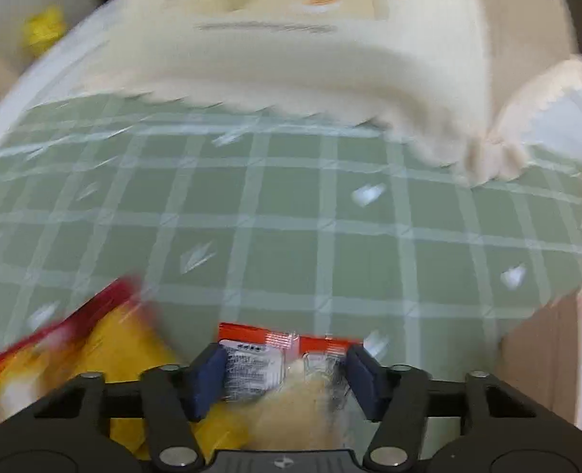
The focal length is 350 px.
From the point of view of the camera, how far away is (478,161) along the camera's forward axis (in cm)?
22.7

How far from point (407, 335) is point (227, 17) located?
10.67 inches

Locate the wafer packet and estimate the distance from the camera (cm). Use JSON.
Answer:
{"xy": [279, 369], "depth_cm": 12.5}

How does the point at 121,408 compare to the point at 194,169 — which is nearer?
the point at 121,408

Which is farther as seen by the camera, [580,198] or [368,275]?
[580,198]

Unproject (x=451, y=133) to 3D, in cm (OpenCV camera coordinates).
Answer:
(11.6, -7.6, 23.3)

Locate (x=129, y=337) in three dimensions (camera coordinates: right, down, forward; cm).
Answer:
(-7.1, 4.4, 14.2)

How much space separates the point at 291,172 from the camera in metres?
0.234

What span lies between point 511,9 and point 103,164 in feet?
1.827

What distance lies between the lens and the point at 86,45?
415 mm

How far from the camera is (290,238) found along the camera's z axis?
205 millimetres

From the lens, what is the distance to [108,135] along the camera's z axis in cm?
27.1

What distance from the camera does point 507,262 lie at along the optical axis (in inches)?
7.61

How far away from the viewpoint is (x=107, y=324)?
144mm

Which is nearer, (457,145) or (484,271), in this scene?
(484,271)

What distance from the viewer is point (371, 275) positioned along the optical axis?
191 mm

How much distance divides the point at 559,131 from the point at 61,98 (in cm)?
53.4

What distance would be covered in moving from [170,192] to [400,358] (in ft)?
0.574
